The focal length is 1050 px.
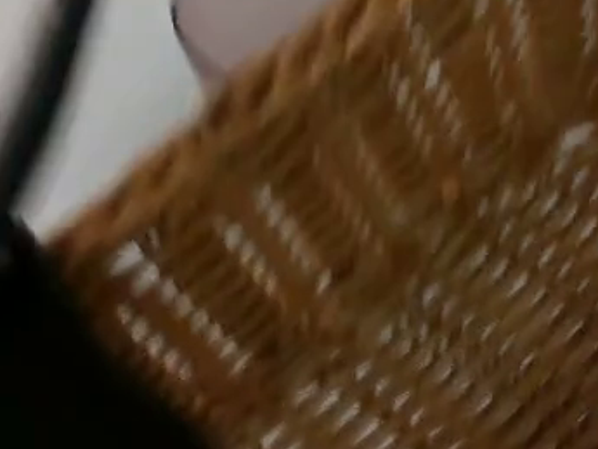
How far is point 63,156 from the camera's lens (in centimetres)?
46.4

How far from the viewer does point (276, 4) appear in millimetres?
399

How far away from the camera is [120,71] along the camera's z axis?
0.48m

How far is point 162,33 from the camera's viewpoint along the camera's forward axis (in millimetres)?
490

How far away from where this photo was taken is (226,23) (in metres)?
0.40

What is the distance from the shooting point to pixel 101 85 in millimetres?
479

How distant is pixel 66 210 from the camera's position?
45.0 centimetres

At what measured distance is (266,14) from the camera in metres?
0.40
